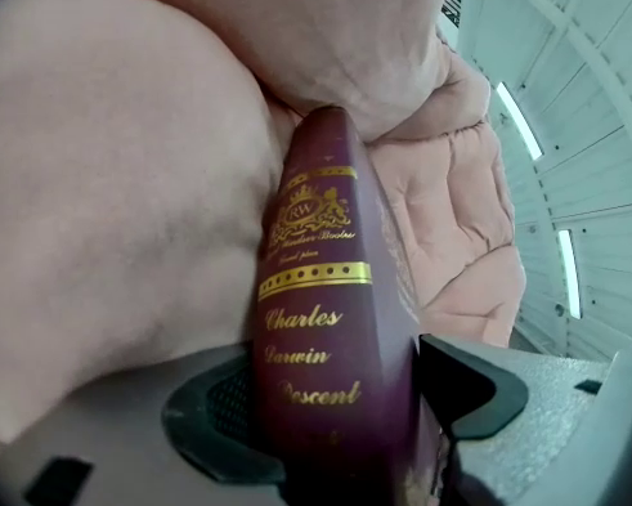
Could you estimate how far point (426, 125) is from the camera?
It's 28.8 centimeters away.
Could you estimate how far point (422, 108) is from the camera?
It's 25.4 centimeters away.
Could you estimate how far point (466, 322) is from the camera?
It's 30.4 centimeters away.
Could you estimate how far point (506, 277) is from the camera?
It's 37.1 centimeters away.
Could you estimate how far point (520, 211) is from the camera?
It's 245.1 centimeters away.
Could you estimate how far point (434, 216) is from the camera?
It's 37.7 centimeters away.
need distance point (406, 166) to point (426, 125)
9.3 centimeters
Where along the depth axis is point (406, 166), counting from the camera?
Maybe 32.2 centimeters.
